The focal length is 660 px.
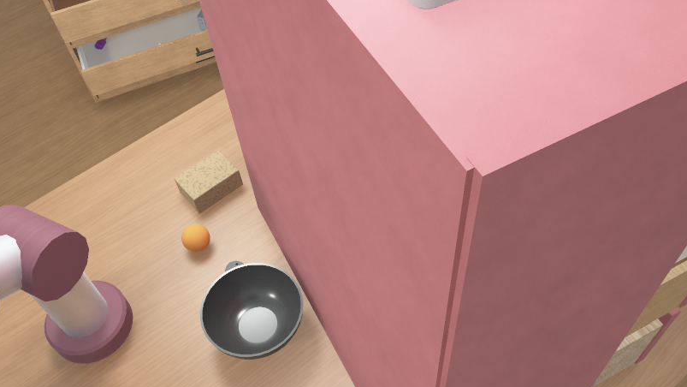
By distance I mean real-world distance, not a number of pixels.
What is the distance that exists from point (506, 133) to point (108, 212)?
2.793 feet

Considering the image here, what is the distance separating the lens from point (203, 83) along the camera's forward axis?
2.353m

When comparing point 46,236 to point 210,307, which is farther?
point 210,307

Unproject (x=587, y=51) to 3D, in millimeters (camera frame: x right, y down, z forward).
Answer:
(107, -62, 294)

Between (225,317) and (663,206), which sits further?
(225,317)

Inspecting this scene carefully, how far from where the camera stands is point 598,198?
12.83 inches

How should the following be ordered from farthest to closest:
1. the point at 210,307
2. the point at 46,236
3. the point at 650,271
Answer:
the point at 210,307, the point at 46,236, the point at 650,271

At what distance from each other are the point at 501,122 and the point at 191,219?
77.6cm

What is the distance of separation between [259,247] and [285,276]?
0.100m

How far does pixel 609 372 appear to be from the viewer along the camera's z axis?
0.773 meters

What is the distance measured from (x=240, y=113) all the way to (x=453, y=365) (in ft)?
1.430

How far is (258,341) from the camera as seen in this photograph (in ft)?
2.825

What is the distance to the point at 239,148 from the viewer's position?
1.066 meters

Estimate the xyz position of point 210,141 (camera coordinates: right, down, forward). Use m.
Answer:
(-0.217, -0.084, 1.079)

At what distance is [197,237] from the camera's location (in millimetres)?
925

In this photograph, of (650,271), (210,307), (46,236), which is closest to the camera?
(650,271)

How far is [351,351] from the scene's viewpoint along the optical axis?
0.730 m

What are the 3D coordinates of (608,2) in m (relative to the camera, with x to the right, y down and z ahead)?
(0.124, -0.089, 0.312)

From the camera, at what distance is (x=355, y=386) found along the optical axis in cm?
81.7

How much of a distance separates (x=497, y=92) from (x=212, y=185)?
743 mm

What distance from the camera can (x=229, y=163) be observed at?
1.000 m

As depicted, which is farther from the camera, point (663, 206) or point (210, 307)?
point (210, 307)

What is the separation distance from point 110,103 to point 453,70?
222.2 centimetres
